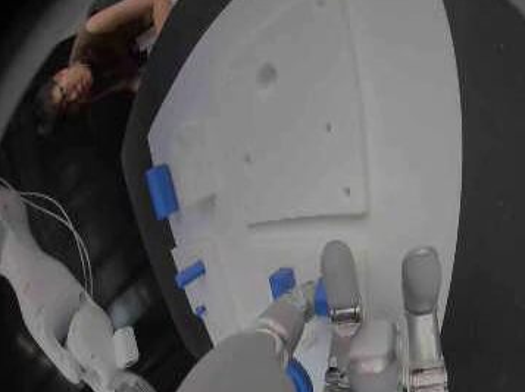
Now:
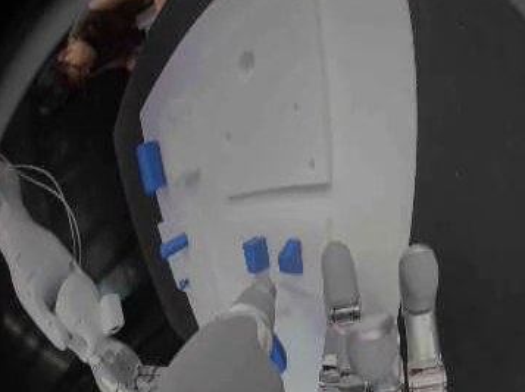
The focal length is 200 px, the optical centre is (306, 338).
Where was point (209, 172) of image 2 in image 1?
[227, 198]
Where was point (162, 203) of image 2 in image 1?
[175, 230]
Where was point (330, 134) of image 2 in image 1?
[367, 158]
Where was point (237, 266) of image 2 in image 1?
[260, 296]
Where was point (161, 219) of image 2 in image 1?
[174, 246]
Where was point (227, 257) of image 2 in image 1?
[248, 287]
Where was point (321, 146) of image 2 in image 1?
[358, 171]
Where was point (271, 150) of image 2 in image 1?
[299, 175]
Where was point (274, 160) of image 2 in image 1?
[303, 186]
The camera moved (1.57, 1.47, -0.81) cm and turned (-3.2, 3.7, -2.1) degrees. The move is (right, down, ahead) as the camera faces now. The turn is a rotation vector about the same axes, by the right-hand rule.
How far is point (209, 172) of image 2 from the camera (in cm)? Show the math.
Match in image 1: (227, 198)
Lens distortion: too large to triangulate
Estimated depth ≈ 15.6 cm
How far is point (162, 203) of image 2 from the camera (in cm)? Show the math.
Match in image 1: (175, 230)
Lens distortion: too large to triangulate
Estimated depth ≈ 24.4 cm
